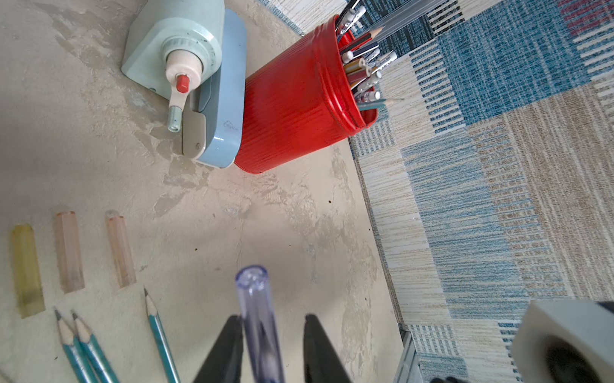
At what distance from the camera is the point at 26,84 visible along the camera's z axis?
0.142 meters

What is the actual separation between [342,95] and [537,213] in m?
0.568

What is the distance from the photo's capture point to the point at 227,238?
0.829 ft

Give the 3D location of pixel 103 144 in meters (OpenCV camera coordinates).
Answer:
(-0.153, -0.033, 0.173)

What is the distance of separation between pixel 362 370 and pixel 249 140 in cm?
22.6

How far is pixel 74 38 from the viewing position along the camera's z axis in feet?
0.563

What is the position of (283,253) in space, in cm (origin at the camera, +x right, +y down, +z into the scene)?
(-3.3, 7.4, 32.7)

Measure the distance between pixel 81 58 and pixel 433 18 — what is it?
725 mm

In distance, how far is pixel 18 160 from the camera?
0.131 metres

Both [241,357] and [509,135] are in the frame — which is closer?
[241,357]

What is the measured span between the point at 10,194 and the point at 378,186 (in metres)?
0.691

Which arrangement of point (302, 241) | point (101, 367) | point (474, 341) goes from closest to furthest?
point (101, 367) → point (302, 241) → point (474, 341)

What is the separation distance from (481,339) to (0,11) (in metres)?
0.866

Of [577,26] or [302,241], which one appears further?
[577,26]

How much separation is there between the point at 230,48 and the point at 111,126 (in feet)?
0.413

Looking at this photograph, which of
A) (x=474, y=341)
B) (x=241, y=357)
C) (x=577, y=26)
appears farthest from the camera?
(x=474, y=341)

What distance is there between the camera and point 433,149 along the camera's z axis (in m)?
0.655

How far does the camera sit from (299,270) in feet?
1.143

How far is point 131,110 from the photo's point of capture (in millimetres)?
197

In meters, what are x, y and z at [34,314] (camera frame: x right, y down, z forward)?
(-0.149, 0.064, 0.124)

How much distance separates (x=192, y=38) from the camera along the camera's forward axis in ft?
0.565

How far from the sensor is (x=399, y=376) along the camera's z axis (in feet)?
1.814

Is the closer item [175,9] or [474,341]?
[175,9]
